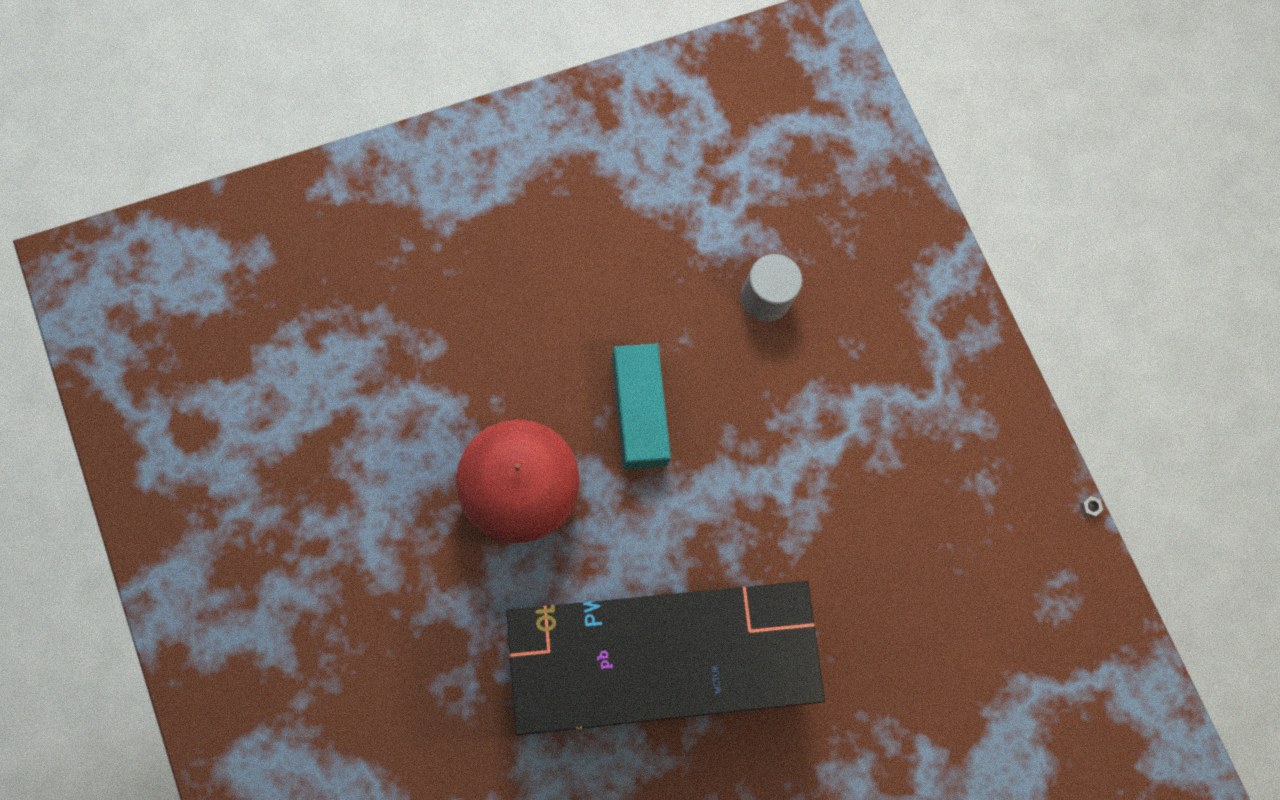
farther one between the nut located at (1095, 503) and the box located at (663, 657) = The nut.
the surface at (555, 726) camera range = 29.2 inches.
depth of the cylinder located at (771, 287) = 33.9 inches.
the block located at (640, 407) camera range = 33.2 inches.
